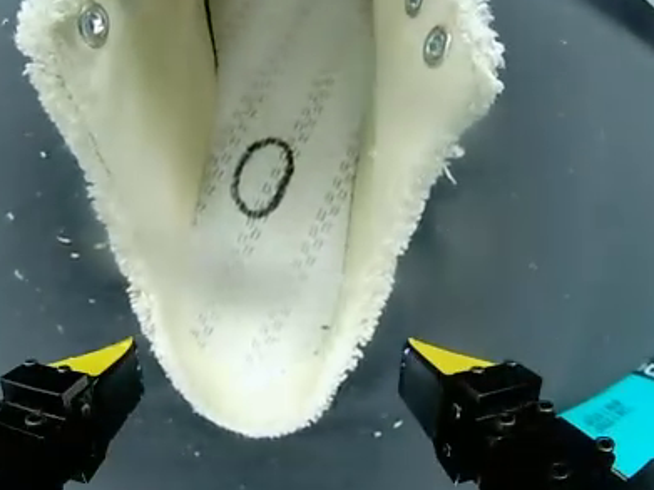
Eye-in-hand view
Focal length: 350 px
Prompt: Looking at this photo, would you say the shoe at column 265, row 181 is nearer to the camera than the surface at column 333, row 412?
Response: Yes.

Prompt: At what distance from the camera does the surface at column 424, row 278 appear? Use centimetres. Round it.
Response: 16 cm.

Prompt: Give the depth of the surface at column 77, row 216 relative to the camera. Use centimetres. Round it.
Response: 13 cm.

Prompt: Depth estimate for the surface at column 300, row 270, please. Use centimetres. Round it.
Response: 14 cm.

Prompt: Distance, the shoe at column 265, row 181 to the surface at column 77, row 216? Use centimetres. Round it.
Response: 9 cm.

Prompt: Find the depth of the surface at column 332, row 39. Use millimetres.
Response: 137 mm.

